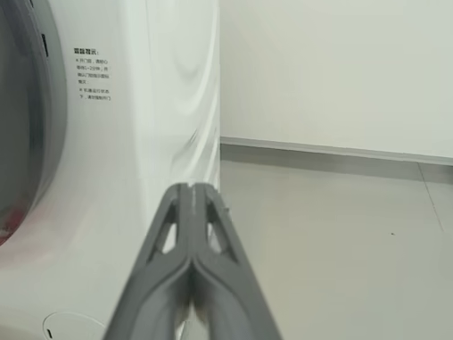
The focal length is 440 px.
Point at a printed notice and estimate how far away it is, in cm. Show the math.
Pixel: (93, 73)
Edge pixels: (89, 48), (96, 100)
Span in the image = sqrt((96 - 89)^2 + (100 - 48)^2) = 52 px
Physical span ≈ 4.2 cm
Depth = focal length * physical span / span in the image = 440 * 4.2 / 52 = 35.5 cm
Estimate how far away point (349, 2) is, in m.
0.80
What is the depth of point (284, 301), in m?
0.71
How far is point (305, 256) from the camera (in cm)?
80.6
